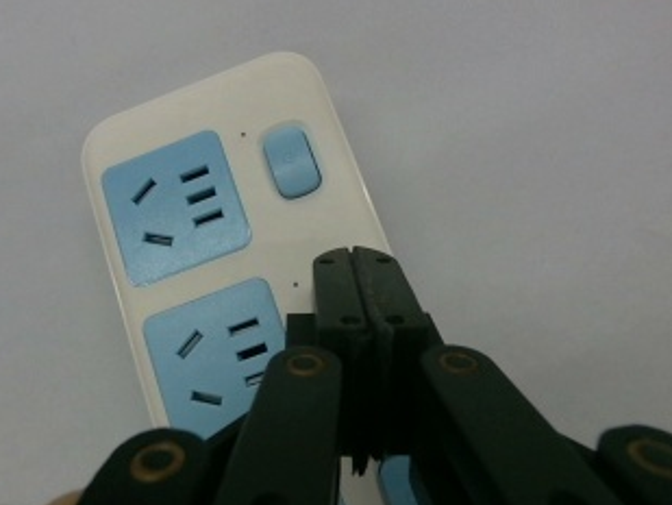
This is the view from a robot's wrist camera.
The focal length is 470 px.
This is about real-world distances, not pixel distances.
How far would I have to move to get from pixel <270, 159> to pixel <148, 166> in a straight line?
about 0.034 m

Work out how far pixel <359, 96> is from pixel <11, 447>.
about 0.159 m

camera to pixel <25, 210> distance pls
about 0.156 m

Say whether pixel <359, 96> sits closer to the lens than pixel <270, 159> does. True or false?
false

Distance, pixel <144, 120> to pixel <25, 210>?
about 0.065 m

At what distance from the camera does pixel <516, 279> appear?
about 0.144 m

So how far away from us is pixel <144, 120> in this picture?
about 0.127 m

